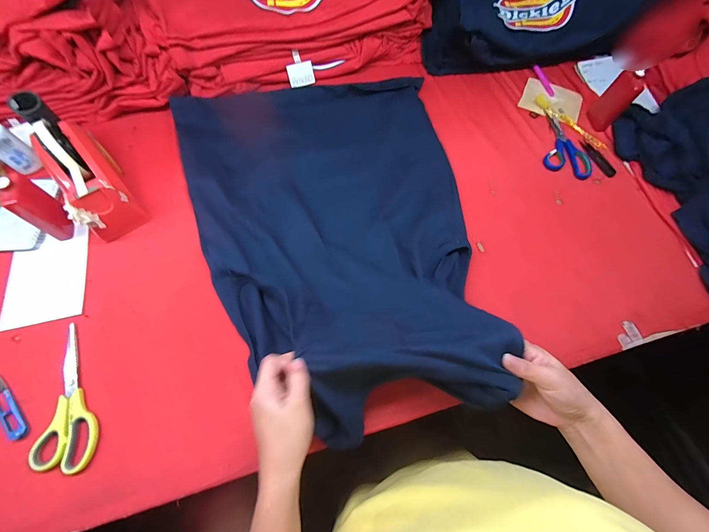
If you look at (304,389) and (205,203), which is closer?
(304,389)

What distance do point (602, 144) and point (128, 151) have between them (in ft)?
3.040

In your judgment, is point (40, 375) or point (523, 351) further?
point (40, 375)

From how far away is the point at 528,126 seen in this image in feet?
2.135

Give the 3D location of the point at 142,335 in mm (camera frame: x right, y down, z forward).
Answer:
(-305, 101, 447)

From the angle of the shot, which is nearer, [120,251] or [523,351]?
[523,351]

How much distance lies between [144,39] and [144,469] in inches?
26.75

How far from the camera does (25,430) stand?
39.3cm

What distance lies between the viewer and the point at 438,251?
497mm

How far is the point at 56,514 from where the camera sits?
0.358 meters

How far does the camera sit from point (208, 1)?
56.7 centimetres

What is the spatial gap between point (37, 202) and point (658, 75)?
46.36 inches

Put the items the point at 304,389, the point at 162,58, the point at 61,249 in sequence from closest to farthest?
the point at 304,389, the point at 61,249, the point at 162,58

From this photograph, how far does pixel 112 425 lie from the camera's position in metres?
0.398

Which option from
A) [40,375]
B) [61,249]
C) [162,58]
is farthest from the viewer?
[162,58]

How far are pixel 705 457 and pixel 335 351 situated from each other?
107.4cm

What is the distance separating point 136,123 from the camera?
61.1 centimetres

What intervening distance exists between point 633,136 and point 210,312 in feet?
2.755

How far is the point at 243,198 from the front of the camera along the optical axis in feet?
1.687

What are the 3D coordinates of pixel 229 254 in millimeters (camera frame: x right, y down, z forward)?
(-190, -17, 471)

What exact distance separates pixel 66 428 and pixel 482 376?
509mm

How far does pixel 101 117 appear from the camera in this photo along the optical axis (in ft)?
1.966

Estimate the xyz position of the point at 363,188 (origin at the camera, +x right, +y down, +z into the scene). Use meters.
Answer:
(0.016, -0.139, 0.553)
